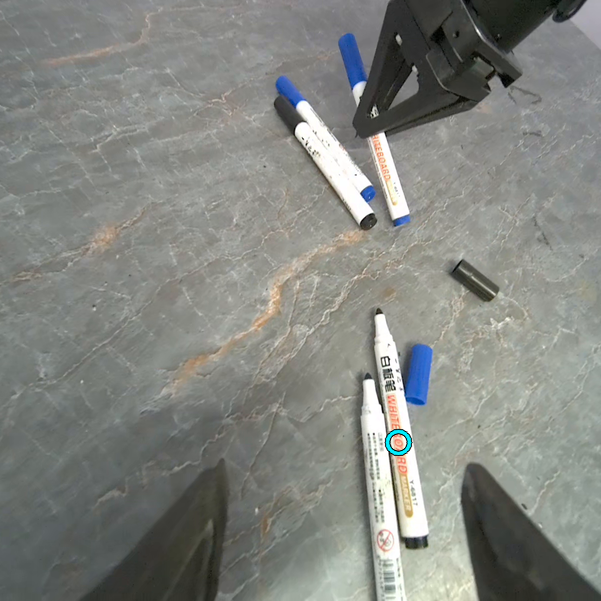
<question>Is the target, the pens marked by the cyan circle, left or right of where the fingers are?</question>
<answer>right</answer>
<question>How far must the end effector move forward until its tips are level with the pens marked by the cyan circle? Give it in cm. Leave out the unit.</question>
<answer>7.3</answer>
